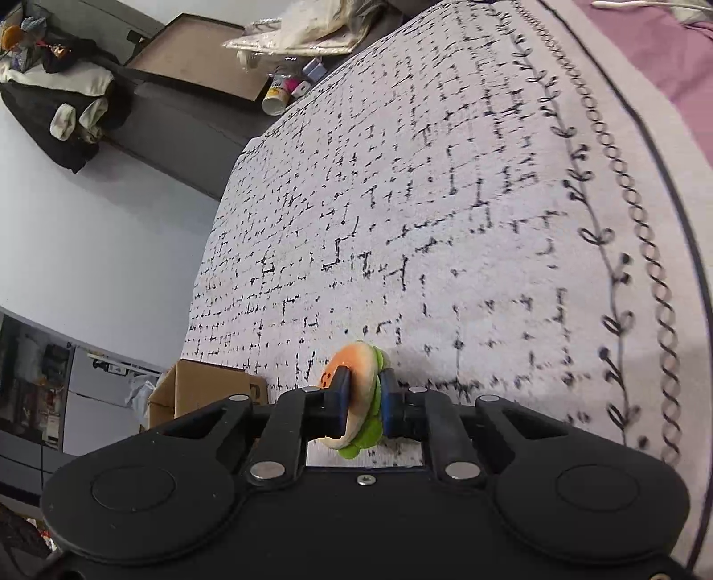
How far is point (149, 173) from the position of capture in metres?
1.315

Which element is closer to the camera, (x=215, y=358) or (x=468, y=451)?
(x=468, y=451)

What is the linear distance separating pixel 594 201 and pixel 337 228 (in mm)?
219

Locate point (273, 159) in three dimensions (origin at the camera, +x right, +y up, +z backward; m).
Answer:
(-0.154, 0.225, -0.509)

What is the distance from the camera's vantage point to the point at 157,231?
1.339 m

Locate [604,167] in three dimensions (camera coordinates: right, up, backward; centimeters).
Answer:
(13.9, 7.3, -14.7)

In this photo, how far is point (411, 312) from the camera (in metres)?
0.209

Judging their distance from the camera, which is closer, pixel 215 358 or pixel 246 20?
pixel 215 358

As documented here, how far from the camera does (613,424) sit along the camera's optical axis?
0.373 ft

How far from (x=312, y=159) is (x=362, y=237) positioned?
192 millimetres

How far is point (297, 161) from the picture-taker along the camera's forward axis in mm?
437

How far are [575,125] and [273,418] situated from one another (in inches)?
9.03

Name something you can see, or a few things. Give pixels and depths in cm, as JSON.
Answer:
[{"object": "small burger plush", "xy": [357, 393], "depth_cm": 13.6}]

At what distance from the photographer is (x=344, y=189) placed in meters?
0.320

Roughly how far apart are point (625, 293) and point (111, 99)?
1505 millimetres

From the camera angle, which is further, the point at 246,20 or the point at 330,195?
the point at 246,20

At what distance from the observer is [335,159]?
35.6cm

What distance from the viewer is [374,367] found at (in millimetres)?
140
